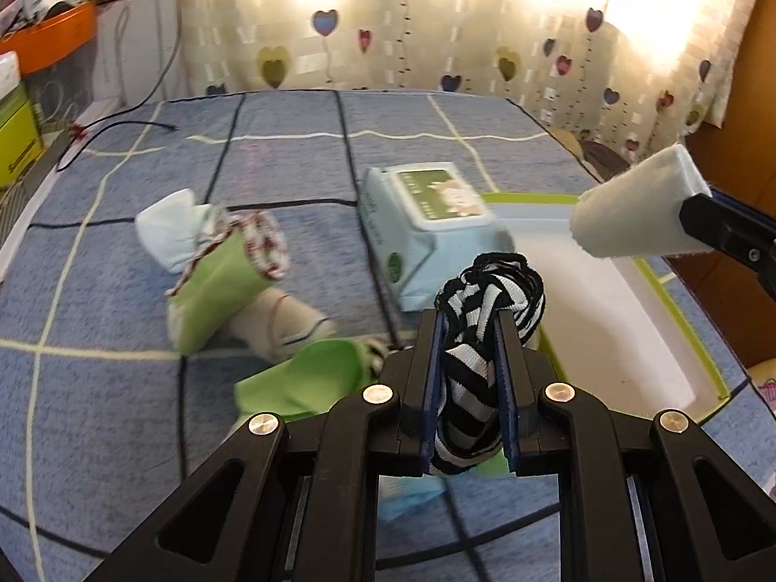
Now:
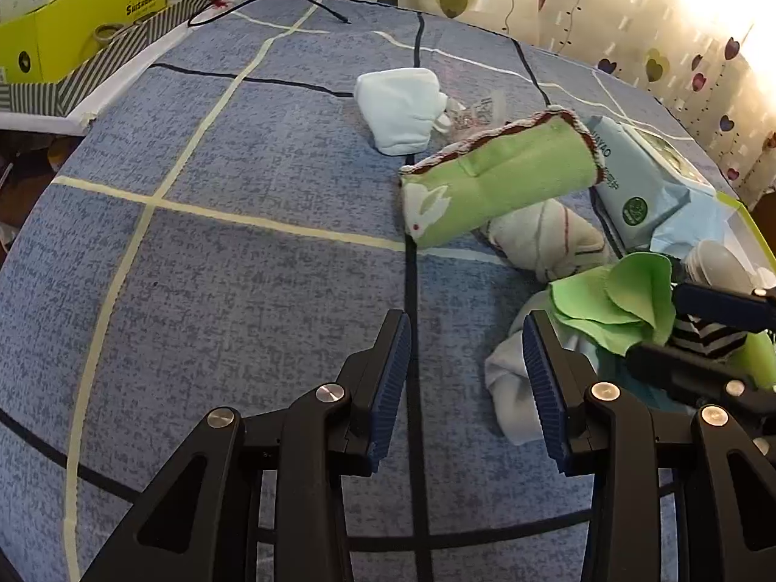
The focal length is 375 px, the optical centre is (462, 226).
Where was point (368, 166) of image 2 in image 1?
[161, 288]
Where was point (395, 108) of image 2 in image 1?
[164, 236]
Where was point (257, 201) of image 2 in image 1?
[93, 336]
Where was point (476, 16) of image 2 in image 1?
[298, 78]
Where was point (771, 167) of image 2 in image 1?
[671, 126]
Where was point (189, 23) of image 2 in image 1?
[57, 168]
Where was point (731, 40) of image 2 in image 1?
[590, 11]
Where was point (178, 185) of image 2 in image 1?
[51, 333]
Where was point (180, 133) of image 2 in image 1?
[49, 288]
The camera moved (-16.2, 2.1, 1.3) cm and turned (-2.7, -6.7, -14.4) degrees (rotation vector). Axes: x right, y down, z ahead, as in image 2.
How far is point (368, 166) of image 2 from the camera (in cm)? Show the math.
Match in image 1: (161, 288)
Lens distortion: too large to triangulate
Depth ≈ 25.2 cm
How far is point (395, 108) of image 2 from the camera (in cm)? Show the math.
Match in image 1: (164, 236)
Lens distortion: too large to triangulate
Depth ≈ 24.7 cm
